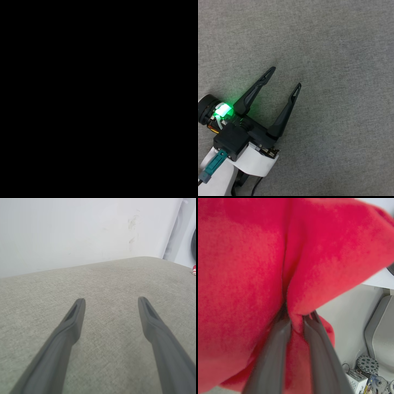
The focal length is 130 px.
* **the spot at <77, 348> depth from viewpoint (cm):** 12.1
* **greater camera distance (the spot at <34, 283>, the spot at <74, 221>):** spot at <74, 221>
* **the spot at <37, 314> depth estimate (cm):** 15.8
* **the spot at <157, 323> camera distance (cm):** 7.3
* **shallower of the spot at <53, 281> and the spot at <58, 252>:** spot at <53, 281>
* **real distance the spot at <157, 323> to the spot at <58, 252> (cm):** 46.1
